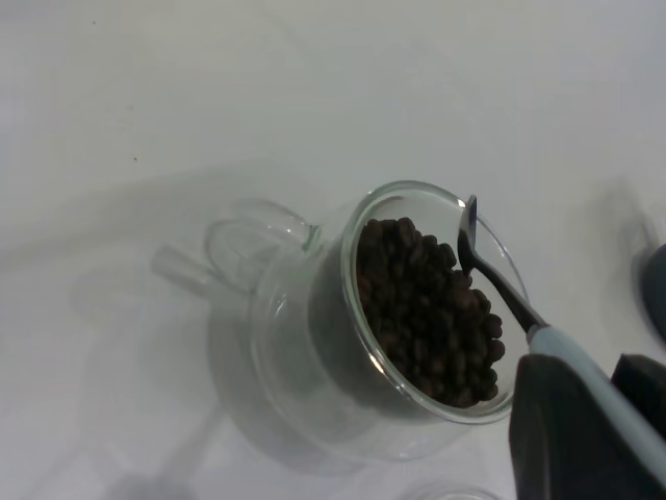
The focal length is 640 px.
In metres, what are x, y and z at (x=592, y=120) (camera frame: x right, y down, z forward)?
(0.212, -0.116, 0.542)

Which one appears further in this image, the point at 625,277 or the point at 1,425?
the point at 625,277

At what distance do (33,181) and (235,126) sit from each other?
102mm

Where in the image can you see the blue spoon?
(501, 288)

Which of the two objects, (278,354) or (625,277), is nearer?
(278,354)

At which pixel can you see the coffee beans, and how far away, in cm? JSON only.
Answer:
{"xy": [427, 311], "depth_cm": 23.0}

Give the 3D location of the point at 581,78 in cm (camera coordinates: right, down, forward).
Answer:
(21.1, -15.7, 56.3)

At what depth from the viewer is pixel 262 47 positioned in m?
0.352

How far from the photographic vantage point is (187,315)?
0.259 meters

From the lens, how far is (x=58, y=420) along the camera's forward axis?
217 millimetres

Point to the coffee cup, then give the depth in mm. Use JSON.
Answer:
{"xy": [311, 343], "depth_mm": 242}

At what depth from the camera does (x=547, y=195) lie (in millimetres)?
452

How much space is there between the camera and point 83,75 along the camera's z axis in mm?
280

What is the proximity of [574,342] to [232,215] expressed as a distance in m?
0.216

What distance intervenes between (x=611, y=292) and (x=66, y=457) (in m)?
0.363

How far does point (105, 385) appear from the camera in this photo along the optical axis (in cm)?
23.0

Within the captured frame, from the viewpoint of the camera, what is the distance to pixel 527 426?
0.384ft

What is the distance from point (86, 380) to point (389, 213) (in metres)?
0.123

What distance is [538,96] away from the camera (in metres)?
0.506

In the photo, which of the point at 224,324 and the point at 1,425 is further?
the point at 224,324
